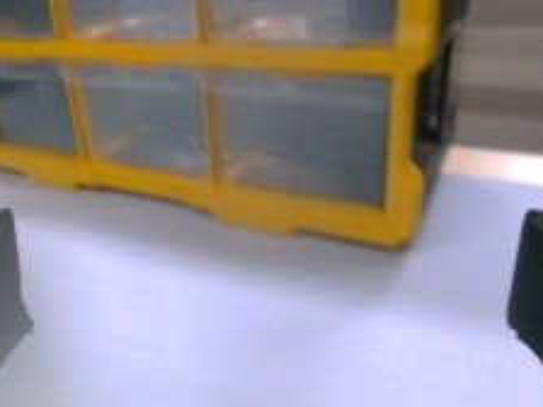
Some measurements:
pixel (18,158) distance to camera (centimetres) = 43
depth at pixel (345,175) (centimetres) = 33
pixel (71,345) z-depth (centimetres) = 26
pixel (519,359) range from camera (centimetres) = 25
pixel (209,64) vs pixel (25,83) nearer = pixel (209,64)
